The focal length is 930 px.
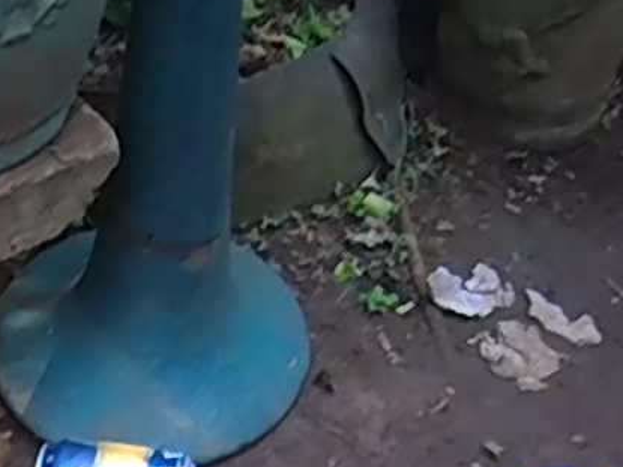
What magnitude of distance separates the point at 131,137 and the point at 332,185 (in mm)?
357

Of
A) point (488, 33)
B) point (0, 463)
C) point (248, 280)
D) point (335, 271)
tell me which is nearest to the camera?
point (0, 463)

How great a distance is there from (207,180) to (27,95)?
0.639 ft

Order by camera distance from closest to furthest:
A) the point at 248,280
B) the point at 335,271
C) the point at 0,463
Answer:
the point at 0,463
the point at 248,280
the point at 335,271

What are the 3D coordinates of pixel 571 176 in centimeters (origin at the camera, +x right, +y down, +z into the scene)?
(29.5, -6.2, 112.1)

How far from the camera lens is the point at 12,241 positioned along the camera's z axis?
54.5 centimetres

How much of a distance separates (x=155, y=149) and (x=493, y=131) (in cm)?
54.0

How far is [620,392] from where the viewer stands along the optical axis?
2.928 feet

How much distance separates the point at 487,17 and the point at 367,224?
27.2cm

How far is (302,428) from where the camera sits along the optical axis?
787mm

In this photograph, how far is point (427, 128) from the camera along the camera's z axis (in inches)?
41.99

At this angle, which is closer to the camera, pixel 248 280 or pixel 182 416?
pixel 182 416

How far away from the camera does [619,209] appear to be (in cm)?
112.4

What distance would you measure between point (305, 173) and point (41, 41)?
50.4 centimetres

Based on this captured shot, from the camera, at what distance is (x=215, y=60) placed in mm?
612

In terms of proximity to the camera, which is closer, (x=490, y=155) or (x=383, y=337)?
(x=383, y=337)

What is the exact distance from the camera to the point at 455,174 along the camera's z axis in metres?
1.060

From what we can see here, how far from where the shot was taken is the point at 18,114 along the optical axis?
50.5 centimetres

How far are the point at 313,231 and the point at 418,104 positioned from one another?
0.214 metres

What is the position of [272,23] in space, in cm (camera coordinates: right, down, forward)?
(-4.2, -21.2, 98.5)

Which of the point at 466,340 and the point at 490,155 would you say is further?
the point at 490,155

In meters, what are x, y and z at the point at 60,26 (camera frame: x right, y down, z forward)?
(-0.129, -0.106, 0.482)

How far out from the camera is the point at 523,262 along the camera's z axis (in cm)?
99.4
